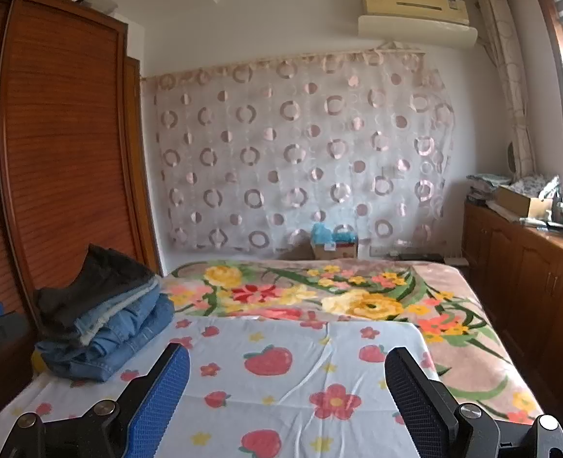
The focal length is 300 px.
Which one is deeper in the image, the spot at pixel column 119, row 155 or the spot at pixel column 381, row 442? The spot at pixel column 119, row 155.
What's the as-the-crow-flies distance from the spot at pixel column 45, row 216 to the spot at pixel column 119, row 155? Around 53.6 cm.
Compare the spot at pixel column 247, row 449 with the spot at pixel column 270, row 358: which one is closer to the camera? The spot at pixel column 247, row 449.
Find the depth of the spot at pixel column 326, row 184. Around 212.3 cm.
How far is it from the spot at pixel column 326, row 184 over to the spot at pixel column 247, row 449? Around 196.8 cm.
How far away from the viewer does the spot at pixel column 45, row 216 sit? Around 81.9 cm.
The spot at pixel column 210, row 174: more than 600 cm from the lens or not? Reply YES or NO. NO.
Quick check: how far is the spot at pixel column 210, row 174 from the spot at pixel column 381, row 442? Around 215.2 cm.
